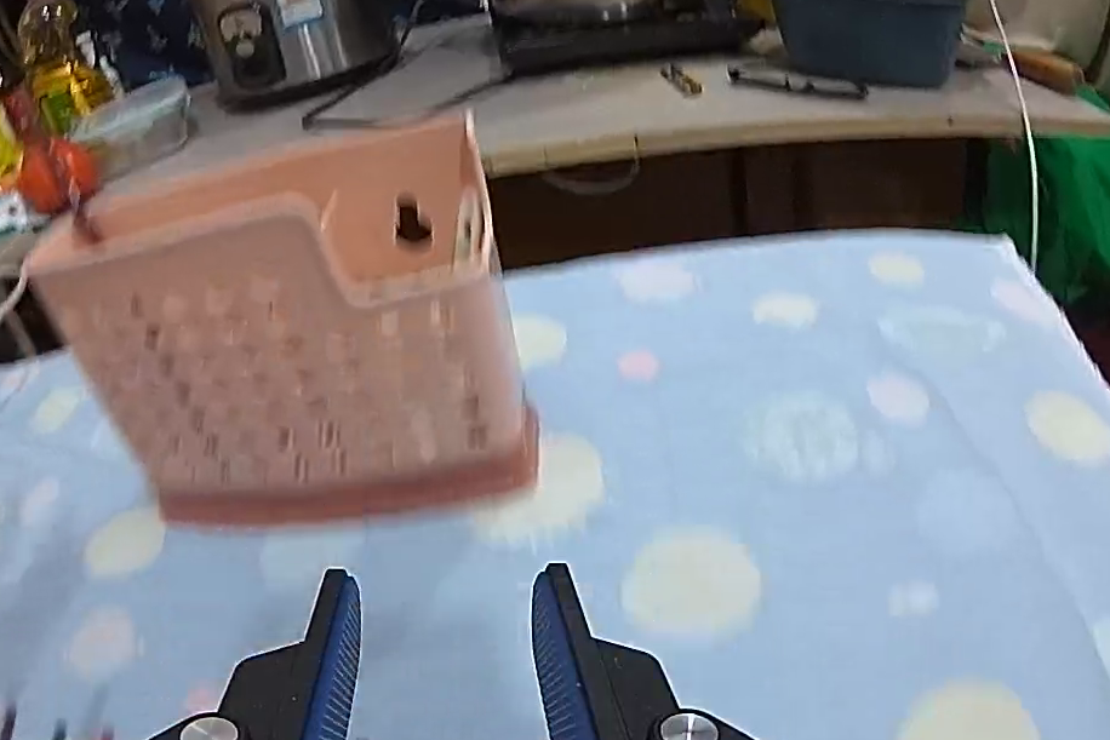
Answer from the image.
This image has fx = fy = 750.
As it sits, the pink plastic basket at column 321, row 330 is 5.6 inches tall.
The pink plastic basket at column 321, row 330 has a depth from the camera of 10.4 inches.
